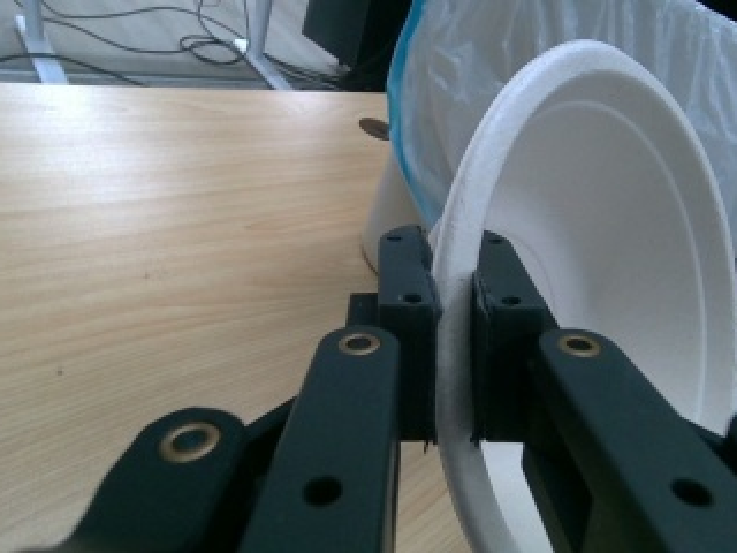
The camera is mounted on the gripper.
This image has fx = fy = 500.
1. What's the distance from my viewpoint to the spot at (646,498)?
It's 47 mm away.
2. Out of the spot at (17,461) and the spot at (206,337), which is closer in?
The spot at (17,461) sits closer.
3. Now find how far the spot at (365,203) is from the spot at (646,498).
Approximately 425 mm.
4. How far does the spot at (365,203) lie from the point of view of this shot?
Approximately 461 mm.
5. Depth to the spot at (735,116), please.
Looks like 217 mm.
